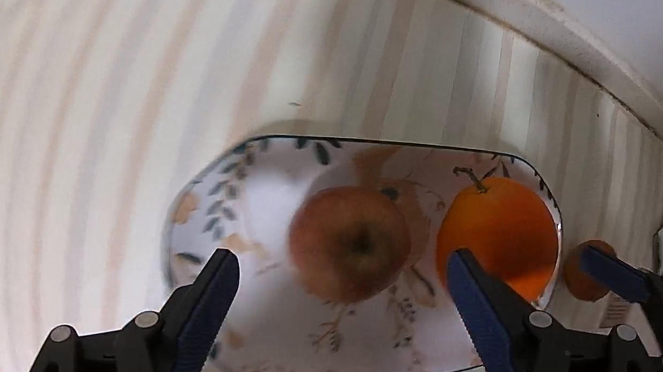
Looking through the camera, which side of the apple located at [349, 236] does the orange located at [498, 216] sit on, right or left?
right

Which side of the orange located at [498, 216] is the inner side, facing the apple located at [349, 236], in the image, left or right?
left

